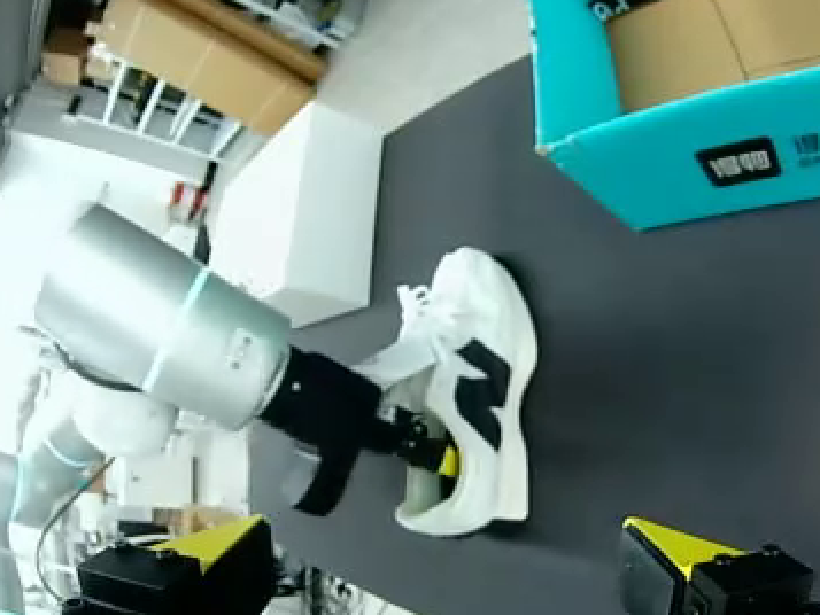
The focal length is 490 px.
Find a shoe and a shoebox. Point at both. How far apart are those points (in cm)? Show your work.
Shoe: pixel (458, 366), depth ≈ 43.6 cm
Shoebox: pixel (779, 26), depth ≈ 30.5 cm
Gap across the image ≈ 45.1 cm
Depth gap = 43.6 - 30.5 = 13.1 cm
Straight-line distance = √(gap across the image² + depth gap²) = √(45.1² + 13.1²) = 47.0 cm
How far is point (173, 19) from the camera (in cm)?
227.2
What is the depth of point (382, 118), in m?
2.299
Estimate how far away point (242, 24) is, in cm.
253.1
